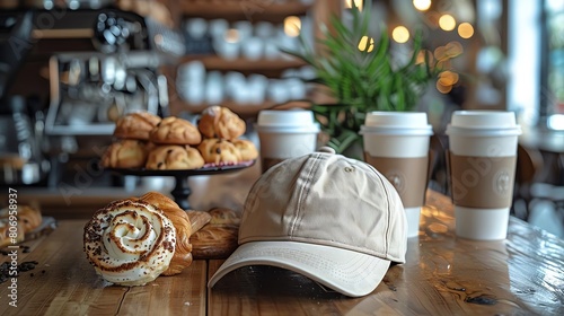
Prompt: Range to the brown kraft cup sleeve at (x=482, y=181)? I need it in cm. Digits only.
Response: 131.2

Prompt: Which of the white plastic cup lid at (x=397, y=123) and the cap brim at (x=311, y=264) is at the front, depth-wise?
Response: cap brim

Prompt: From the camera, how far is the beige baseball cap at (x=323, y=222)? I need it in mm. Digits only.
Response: 1099

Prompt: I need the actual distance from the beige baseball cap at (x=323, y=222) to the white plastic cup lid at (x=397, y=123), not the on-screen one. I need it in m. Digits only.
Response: 0.276

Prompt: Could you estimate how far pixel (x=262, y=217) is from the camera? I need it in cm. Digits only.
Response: 112.5

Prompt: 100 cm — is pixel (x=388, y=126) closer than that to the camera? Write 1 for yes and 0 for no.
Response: 0

